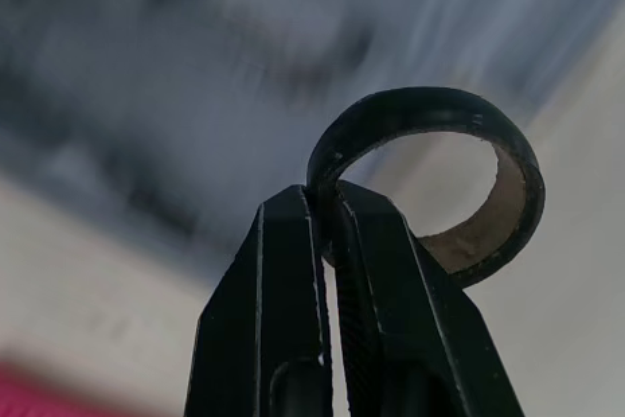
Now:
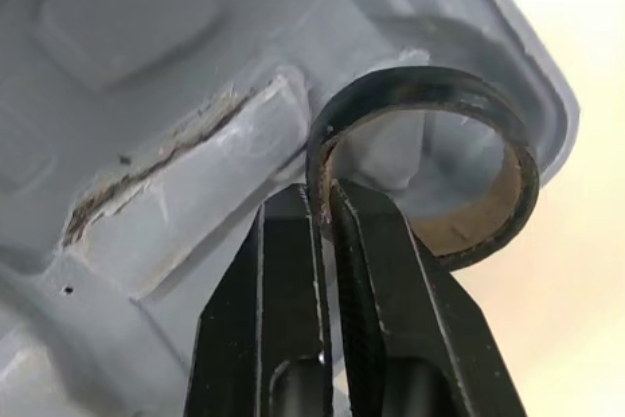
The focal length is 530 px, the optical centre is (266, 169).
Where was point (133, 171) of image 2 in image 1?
out of view
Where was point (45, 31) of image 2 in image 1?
out of view
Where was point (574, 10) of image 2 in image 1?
out of view
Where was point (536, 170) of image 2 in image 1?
moved
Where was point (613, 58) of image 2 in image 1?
out of view
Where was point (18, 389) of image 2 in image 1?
out of view
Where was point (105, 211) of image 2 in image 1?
out of view
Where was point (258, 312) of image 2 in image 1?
on the gripper
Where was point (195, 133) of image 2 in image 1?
out of view
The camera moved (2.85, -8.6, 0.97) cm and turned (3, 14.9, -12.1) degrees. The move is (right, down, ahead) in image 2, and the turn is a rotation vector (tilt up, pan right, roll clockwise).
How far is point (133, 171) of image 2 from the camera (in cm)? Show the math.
In image 1: out of view, so can't triangulate
Depth by eye ≈ 10.8 cm
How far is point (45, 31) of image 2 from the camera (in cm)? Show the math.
In image 1: out of view, so can't triangulate
Depth by eye ≈ 9.8 cm
